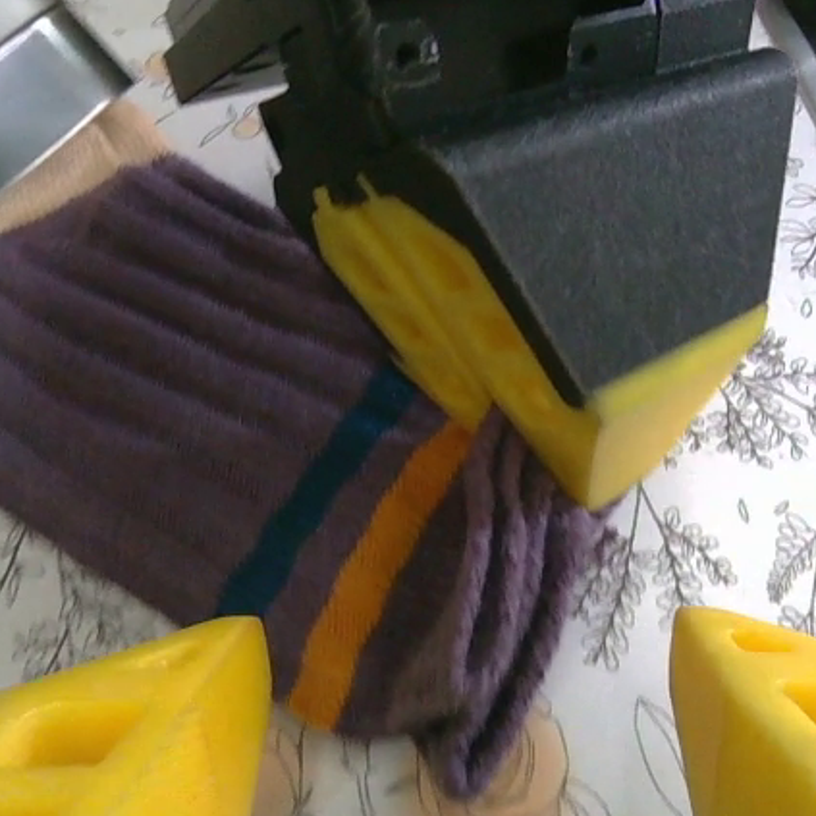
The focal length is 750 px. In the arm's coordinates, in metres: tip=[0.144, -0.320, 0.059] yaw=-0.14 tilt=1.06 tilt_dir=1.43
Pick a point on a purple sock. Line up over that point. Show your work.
Purple sock: at (118, 396)
Where the gripper would land: (466, 688)
Gap right in the image ≈ -0.071 m
Gap up in the image ≈ 0.062 m
Image right, in the arm's axes = (cos(yaw), sin(yaw)) = (cos(-0.14), sin(-0.14)) = (0.990, -0.140)
Image up, in the arm's axes = (-sin(yaw), cos(yaw)) = (0.140, 0.990)
Move = gap right × image right + gap up × image up = -0.071 × (0.990, -0.140) + 0.062 × (0.140, 0.990) = (-0.062, 0.071) m
Goal = tip + move = (0.144, -0.320) + (-0.062, 0.071) = (0.082, -0.249) m
Distance to move = √((-0.062)² + 0.071²) = 0.094 m
Already lined up (within 0.02 m)? 0.094 ≥ 0.02, so no
